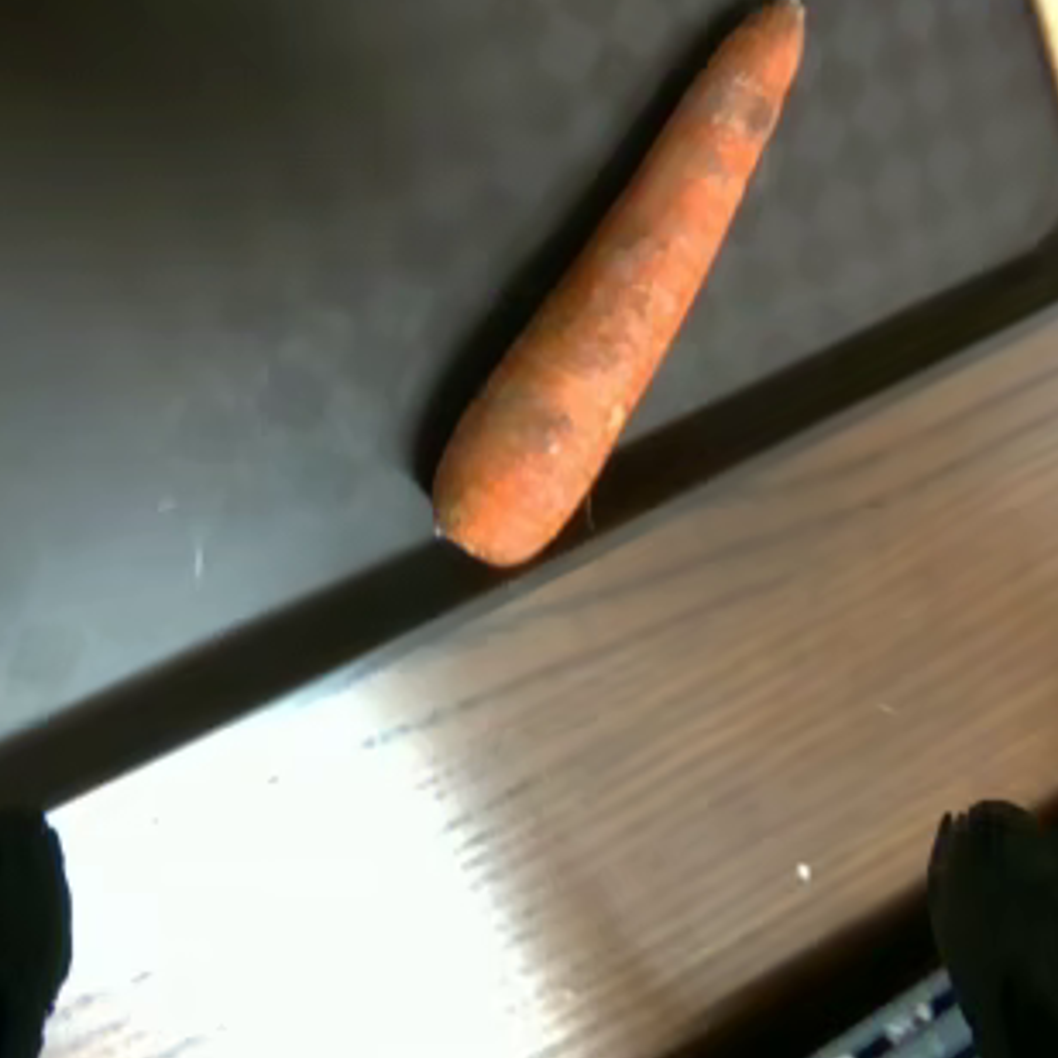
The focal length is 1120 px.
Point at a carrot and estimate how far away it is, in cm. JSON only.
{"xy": [568, 383], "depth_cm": 20.9}
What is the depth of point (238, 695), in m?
0.221
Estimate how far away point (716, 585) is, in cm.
26.4
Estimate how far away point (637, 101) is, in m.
0.235
